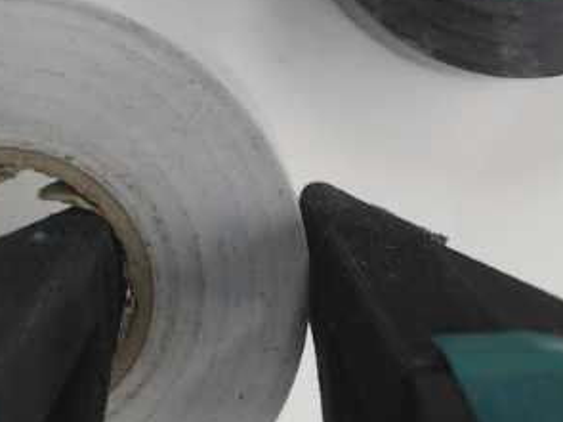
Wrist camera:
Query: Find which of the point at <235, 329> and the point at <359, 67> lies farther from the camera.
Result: The point at <359, 67>
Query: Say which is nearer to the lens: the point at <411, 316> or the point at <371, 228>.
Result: The point at <411, 316>
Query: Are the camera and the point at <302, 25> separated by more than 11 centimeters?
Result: Yes
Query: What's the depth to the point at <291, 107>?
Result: 19.6 centimeters
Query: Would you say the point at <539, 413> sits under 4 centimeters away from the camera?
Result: No
